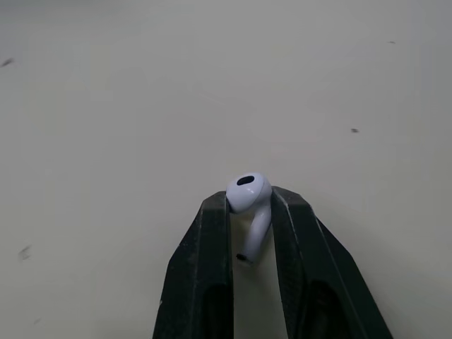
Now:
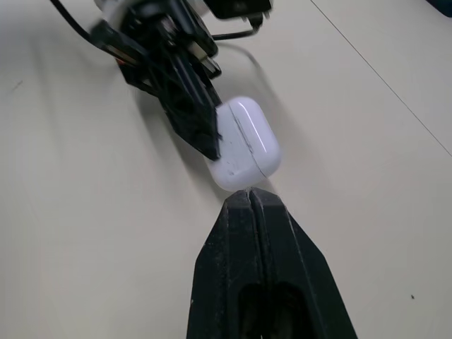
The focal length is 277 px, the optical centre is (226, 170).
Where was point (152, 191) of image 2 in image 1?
out of view
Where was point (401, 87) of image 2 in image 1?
out of view
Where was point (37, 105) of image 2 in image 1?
out of view
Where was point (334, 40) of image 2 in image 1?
out of view
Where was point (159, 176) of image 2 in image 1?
out of view
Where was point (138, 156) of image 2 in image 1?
out of view
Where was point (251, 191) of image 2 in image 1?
on the gripper
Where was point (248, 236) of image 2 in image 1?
on the gripper
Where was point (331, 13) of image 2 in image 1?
out of view
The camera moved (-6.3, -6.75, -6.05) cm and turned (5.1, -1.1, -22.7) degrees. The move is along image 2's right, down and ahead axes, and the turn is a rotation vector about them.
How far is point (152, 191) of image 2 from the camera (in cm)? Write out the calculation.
In image 1: out of view, so can't triangulate
Depth ≈ 19.7 cm
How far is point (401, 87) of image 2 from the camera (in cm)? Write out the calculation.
In image 1: out of view, so can't triangulate
Depth ≈ 31.4 cm
